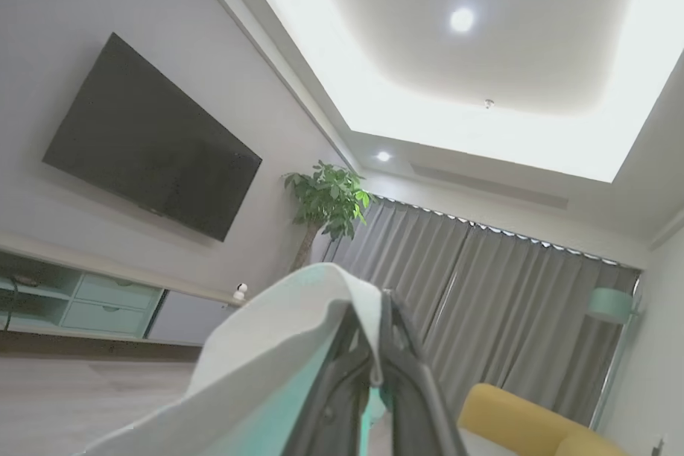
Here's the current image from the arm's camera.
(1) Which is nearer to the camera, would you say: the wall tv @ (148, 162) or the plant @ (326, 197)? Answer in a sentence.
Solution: When the wall tv @ (148, 162) and the plant @ (326, 197) are compared by distance to the camera, the closer is the wall tv.
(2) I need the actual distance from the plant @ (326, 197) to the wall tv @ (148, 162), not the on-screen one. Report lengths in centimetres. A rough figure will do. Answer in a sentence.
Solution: The wall tv @ (148, 162) lies at a distance from the plant @ (326, 197) of about 144cm.
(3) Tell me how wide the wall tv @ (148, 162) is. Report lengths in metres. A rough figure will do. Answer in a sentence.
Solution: The real-world width of the wall tv @ (148, 162) is close to 0.71m.
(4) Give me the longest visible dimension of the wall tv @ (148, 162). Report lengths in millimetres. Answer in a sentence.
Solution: End to end, the wall tv @ (148, 162) spans about 1158mm.
